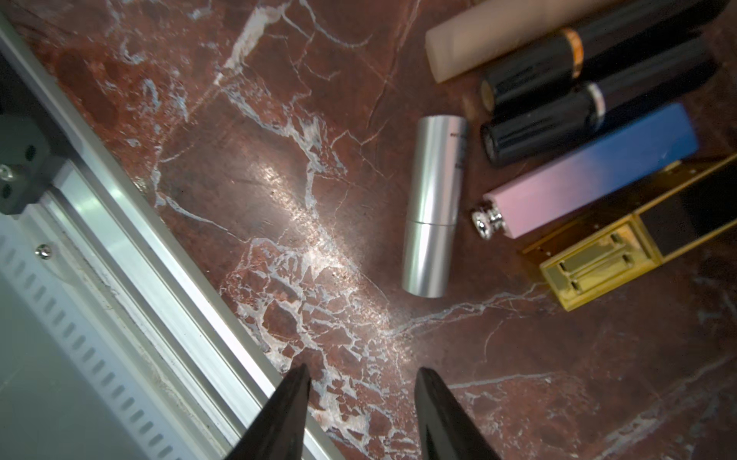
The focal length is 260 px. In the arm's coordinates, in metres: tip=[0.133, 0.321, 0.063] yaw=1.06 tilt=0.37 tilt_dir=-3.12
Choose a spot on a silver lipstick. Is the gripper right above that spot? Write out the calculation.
Silver lipstick: at (434, 207)
Where the gripper would land: (380, 310)
Error right in the picture ≈ 0.026 m
Error up in the picture ≈ 0.057 m
Picture right, in the arm's axes = (cos(yaw), sin(yaw)) = (cos(1.06), sin(1.06)) = (0.489, 0.872)
Picture up, in the arm's axes = (-sin(yaw), cos(yaw)) = (-0.872, 0.489)
Move = error right · picture right + error up · picture up = 0.026 · (0.489, 0.872) + 0.057 · (-0.872, 0.489) = (-0.037, 0.051) m
New position = tip + move = (0.133, 0.321) + (-0.037, 0.051) = (0.096, 0.372) m
Length of the move = √((-0.037)² + 0.051²) = 0.063 m
Lined up (within 0.02 m)? 0.063 ≥ 0.02, so no
